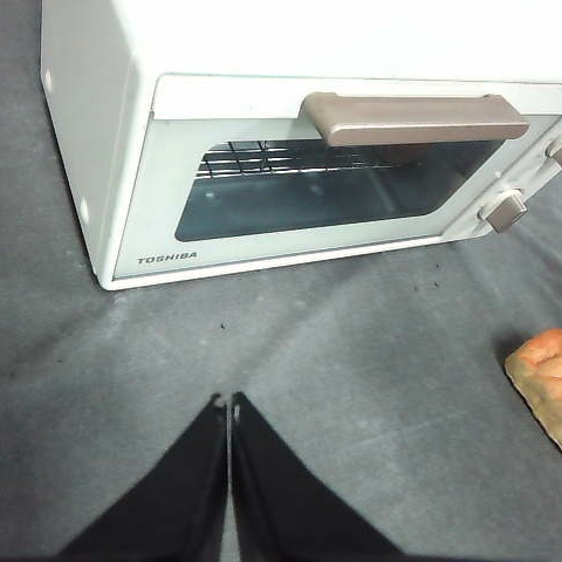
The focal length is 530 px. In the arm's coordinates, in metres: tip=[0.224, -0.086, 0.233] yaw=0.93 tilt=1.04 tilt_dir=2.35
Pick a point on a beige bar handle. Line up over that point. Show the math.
Beige bar handle: at (415, 118)
Going straight down, the gripper lands at: (131, 560)
Offset right in the image ~ 0.099 m
Offset up in the image ~ 0.168 m
Image right, in the arm's axes = (cos(yaw), sin(yaw)) = (cos(0.93), sin(0.93)) = (0.598, 0.802)
Image up, in the arm's axes = (-sin(yaw), cos(yaw)) = (-0.802, 0.598)
Move = offset right * image right + offset up * image up = 0.099 * (0.598, 0.802) + 0.168 * (-0.802, 0.598) = (-0.076, 0.180) m
New position = tip + move = (0.224, -0.086) + (-0.076, 0.180) = (0.148, 0.094) m
Length of the move = sqrt((-0.076)**2 + 0.180**2) = 0.195 m
Already lined up (within 0.02 m)? 0.195 >= 0.02, so no
